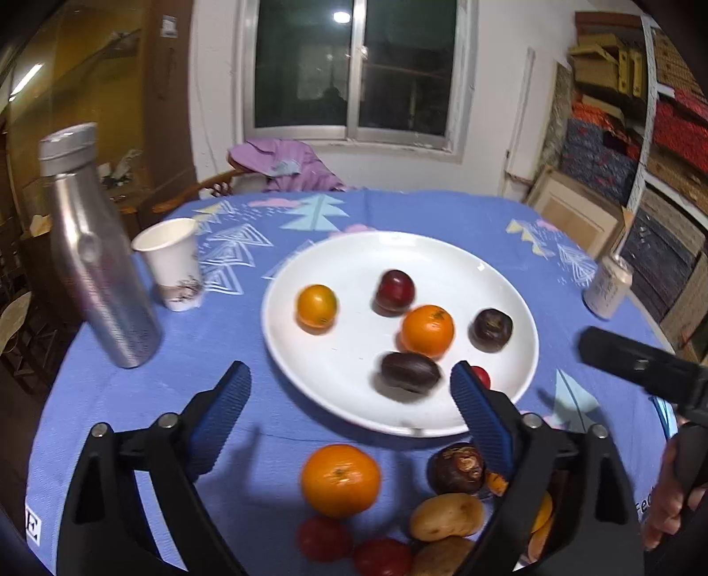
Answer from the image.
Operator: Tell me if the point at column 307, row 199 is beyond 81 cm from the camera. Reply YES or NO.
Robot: NO.
